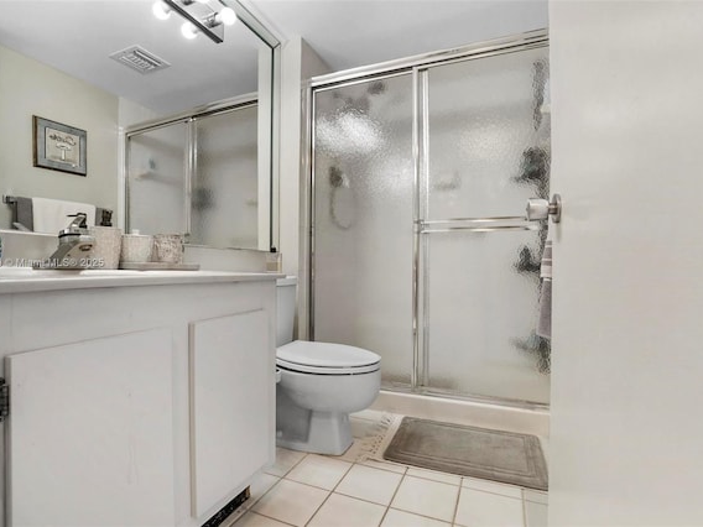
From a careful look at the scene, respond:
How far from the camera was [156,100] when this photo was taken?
1384 mm

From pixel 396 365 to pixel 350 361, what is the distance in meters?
0.64

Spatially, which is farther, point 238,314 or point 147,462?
point 238,314

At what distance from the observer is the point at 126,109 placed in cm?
125

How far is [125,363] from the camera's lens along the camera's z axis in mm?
731

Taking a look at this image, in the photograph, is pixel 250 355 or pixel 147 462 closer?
pixel 147 462

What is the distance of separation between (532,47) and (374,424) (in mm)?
2034

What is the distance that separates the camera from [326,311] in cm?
219

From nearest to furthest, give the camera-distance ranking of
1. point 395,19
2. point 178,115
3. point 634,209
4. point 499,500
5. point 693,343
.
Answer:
1. point 693,343
2. point 634,209
3. point 499,500
4. point 178,115
5. point 395,19

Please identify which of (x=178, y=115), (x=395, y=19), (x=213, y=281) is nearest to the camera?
(x=213, y=281)

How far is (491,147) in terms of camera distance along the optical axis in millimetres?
1899

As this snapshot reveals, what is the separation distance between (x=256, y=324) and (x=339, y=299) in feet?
3.50

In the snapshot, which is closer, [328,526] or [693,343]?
[693,343]

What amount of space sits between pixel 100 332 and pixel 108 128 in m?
0.83

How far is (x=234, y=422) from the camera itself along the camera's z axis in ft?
3.37

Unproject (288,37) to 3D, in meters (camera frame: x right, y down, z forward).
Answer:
(-0.36, -1.29, 2.07)

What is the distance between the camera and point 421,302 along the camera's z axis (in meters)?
2.03

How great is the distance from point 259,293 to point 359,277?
1.04 metres

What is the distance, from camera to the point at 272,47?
2.03 metres

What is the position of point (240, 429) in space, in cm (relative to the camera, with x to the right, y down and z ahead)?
(-32, 49, 105)

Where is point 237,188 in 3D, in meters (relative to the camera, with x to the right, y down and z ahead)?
(-0.60, -0.39, 1.89)

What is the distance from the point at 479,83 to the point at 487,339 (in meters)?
1.34

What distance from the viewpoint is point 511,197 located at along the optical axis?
1.87 meters
